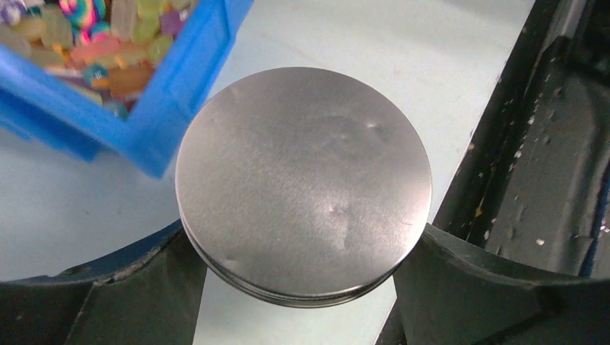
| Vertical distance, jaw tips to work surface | 4.4 cm |
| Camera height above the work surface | 18.9 cm |
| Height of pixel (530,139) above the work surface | 0.0 cm |
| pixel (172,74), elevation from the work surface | 5.4 cm |
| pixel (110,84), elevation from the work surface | 4.4 cm |
